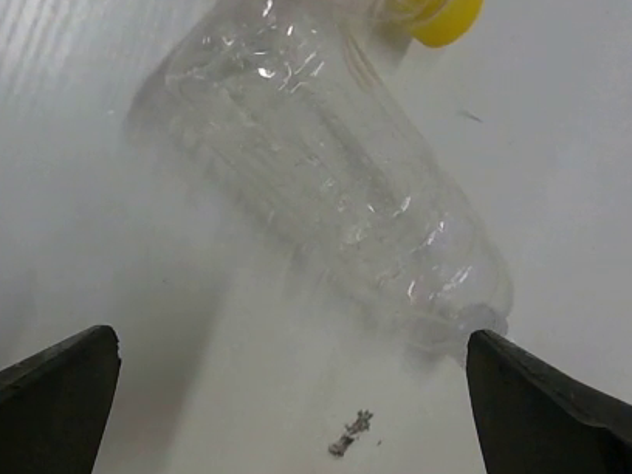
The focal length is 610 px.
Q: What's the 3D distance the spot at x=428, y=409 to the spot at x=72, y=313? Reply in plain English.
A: That's roughly 204mm.
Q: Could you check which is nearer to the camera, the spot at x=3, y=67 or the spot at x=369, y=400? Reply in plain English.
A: The spot at x=3, y=67 is nearer the lens.
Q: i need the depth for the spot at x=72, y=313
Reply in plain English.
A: Depth: 228mm.
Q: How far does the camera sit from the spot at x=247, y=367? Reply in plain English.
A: Somewhere near 273mm.
